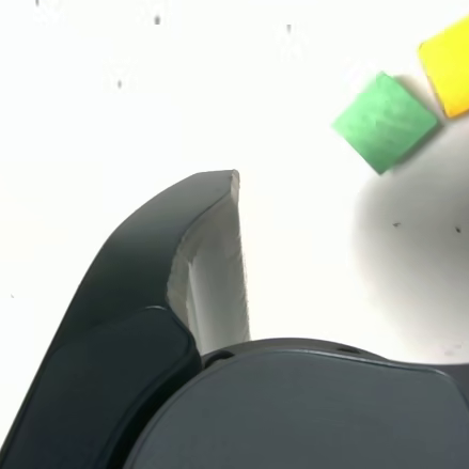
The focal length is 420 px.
the green cube @ (385, 122)_width (millimetres): 38
the green cube @ (385, 122) camera distance (millimetres): 220
